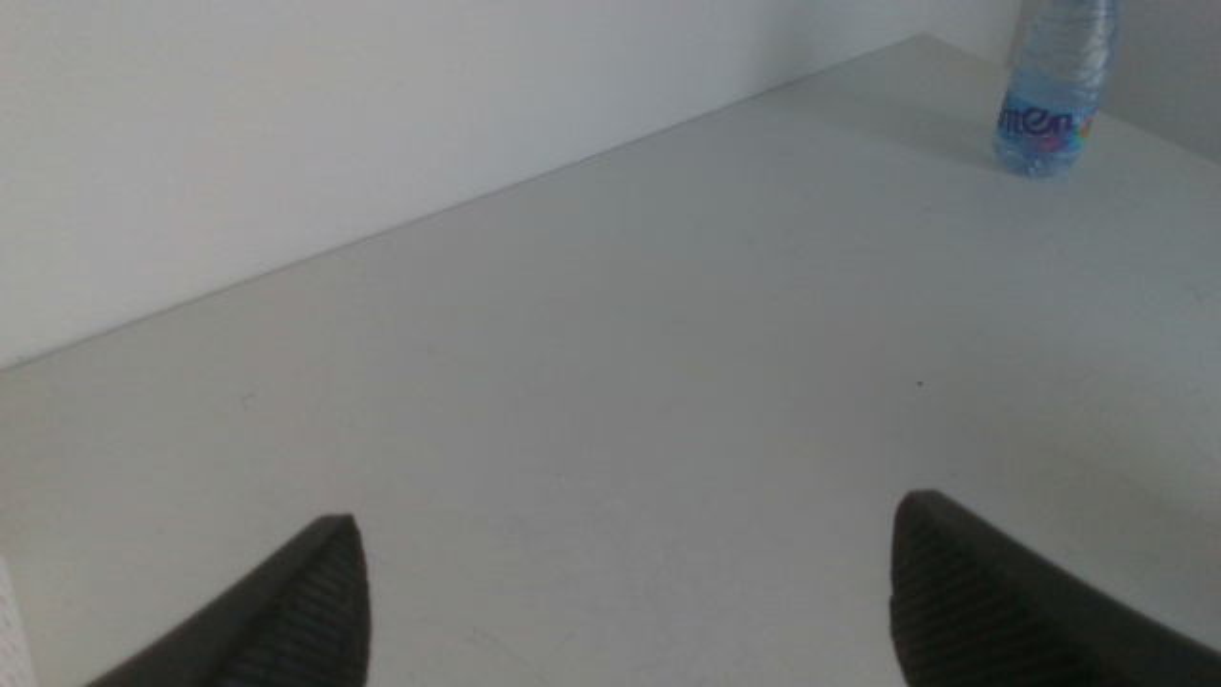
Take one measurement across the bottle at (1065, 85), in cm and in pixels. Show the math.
True span ≈ 6.4 cm
Edge pixels: (1013, 68), (1099, 97)
Span in the image = √((1099 − 1013)² + (97 − 68)²) = 91 px
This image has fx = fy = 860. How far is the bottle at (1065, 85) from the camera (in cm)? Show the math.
Depth = focal length × true span ÷ span in the image = 860 × 6.4 ÷ 91 = 60.5 cm
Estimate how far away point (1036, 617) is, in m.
0.085
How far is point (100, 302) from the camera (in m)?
0.581
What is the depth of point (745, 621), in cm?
40.8
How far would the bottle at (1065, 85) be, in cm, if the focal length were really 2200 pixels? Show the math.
Depth = focal length × true span ÷ span in the image = 2200 × 6.4 ÷ 91 = 154.7 cm
